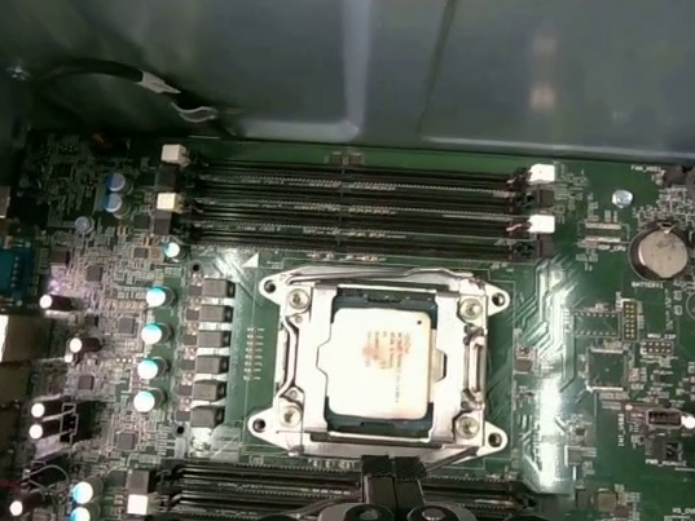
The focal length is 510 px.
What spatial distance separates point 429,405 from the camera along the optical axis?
0.20 metres

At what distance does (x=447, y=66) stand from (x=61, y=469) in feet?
0.67

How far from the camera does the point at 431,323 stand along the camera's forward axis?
20.5 centimetres

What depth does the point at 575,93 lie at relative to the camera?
0.17 metres

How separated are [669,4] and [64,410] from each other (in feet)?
0.77

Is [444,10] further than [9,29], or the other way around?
[9,29]

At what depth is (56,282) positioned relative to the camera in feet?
0.71

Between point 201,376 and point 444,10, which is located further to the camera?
point 201,376

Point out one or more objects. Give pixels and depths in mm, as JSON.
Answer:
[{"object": "thin silvery metal cpu cover", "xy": [386, 288], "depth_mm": 207}]

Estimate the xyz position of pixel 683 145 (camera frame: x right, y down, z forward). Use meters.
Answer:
(0.136, -0.047, 0.204)

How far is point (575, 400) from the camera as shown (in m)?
0.20

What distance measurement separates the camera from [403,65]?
0.520ft

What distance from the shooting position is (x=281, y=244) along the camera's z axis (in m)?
0.21

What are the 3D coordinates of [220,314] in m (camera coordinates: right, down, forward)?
(-0.051, 0.022, 0.205)

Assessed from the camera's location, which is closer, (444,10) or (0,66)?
(444,10)

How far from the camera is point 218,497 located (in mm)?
199

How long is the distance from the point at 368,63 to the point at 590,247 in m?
0.12

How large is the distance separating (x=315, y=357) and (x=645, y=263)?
0.14 meters
